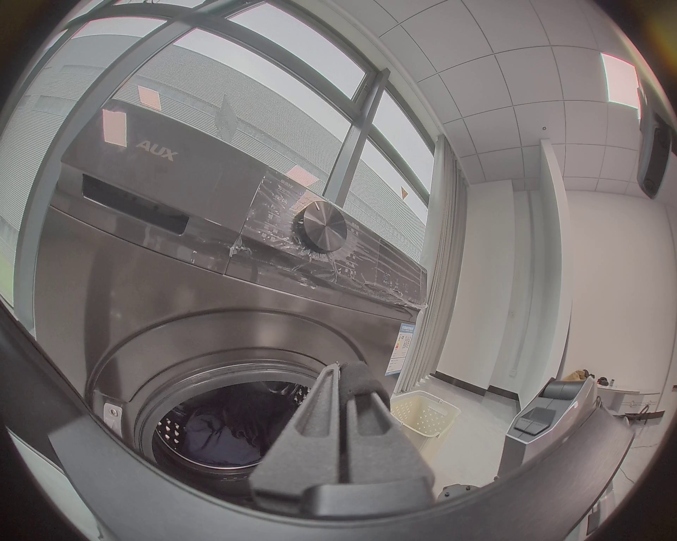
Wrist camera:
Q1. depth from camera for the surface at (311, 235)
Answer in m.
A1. 0.184 m.

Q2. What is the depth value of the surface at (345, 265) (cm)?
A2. 22.6 cm.

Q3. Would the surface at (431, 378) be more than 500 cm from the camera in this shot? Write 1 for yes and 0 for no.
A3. 0

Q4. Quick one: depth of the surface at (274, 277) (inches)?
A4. 7.0 in.

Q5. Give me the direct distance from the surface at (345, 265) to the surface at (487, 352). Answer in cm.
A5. 250.4 cm.

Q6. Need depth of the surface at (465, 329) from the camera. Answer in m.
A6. 1.956 m.

